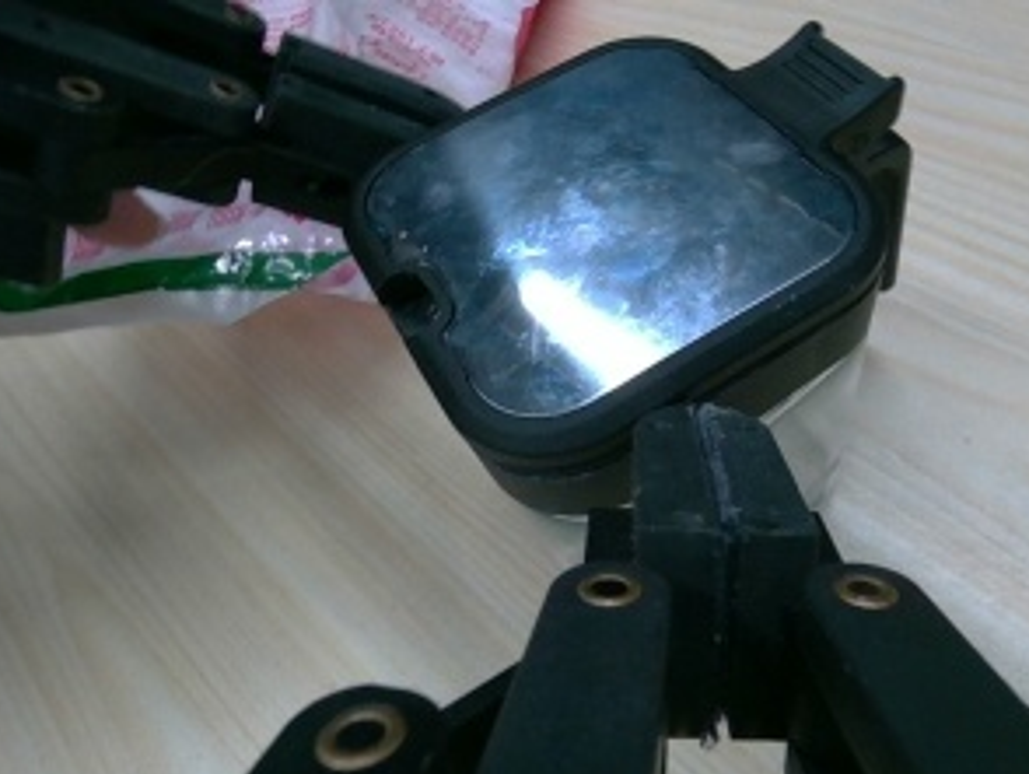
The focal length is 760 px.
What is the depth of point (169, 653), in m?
0.189
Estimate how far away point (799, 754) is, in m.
0.073
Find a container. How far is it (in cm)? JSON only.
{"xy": [624, 229], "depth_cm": 11.9}
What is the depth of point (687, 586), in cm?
7.4
